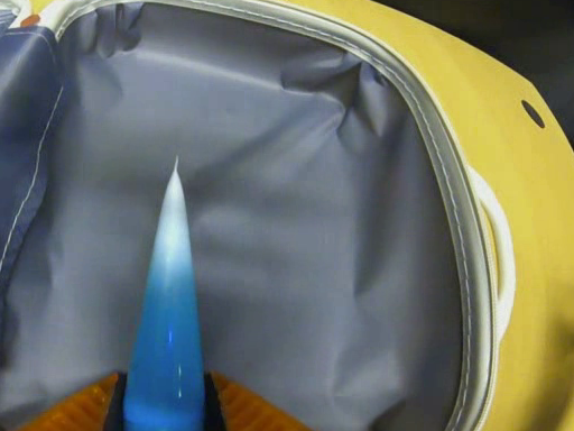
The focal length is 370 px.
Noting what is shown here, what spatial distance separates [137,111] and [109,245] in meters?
0.089

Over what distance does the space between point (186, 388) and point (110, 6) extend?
0.223 m

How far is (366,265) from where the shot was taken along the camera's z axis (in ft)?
0.619

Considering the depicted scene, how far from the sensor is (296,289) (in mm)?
172

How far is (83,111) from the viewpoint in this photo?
6.20 inches

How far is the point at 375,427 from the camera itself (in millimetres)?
148

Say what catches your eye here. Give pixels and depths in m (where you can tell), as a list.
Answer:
- white handle (507,256)
- wooden table (559,271)
- soft tube (167,327)
- open suitcase (442,158): 0.171 m

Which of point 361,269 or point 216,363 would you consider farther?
point 361,269

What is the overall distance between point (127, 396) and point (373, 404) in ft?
0.392

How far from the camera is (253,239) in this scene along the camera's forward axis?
0.174m

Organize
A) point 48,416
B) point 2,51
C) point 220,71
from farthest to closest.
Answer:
point 220,71
point 2,51
point 48,416

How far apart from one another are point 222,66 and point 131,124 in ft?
0.256

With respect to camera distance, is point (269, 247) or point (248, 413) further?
point (269, 247)

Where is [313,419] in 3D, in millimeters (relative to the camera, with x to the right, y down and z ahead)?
(20, 106, 144)

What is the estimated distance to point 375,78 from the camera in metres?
0.201

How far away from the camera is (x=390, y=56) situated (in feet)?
0.628

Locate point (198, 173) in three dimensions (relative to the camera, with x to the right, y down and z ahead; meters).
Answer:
(-0.044, -0.024, 0.175)

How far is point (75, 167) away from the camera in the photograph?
14.6 centimetres
